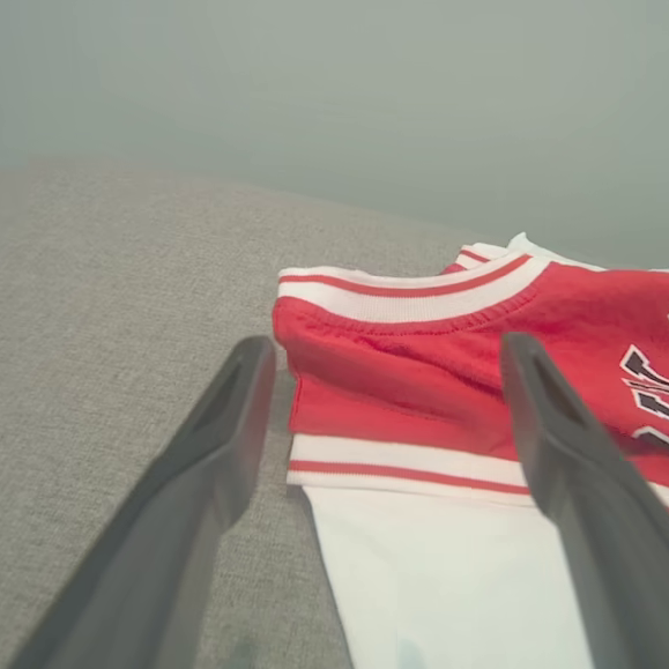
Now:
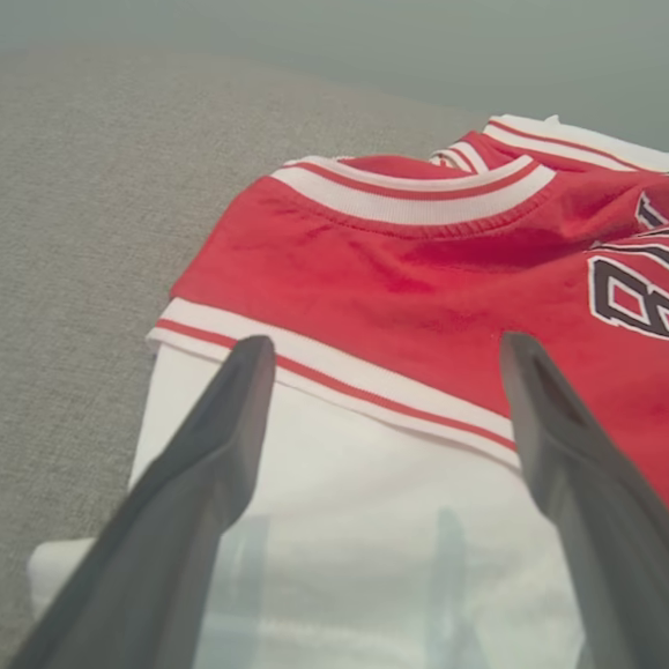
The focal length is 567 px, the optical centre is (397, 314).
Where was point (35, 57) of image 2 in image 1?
[12, 185]
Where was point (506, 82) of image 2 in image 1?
[476, 184]
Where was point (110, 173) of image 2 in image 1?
[85, 326]
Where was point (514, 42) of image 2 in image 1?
[483, 148]
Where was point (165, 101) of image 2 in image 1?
[143, 235]
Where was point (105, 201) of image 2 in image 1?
[80, 360]
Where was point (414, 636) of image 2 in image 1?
out of view
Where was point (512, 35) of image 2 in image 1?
[480, 141]
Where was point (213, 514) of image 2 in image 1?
on the gripper
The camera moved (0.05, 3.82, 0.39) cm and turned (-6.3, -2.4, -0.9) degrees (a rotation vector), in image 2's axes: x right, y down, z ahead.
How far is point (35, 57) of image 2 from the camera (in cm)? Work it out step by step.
Same point in image 1: (12, 185)
Lens distortion: too large to triangulate
Depth ≈ 35.2 cm
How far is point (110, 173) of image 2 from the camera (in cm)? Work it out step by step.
Same point in image 1: (85, 326)
Lens distortion: small
Corrected for the turn = (85, 326) rotated by (6.3, 2.4, 0.9) degrees = (114, 259)
Disparity in y = 259 − 173 = 86 px
Pixels from centre = 259 − 314 = -55 px
Depth = (focal length × move down − pixels from centre × move ahead) / disparity = (567 × 3.82 − (-55) × 0.39) / 86 = (2165.94 − (-21.45)) / 86 = 2187.39 / 86 = 25.4 cm
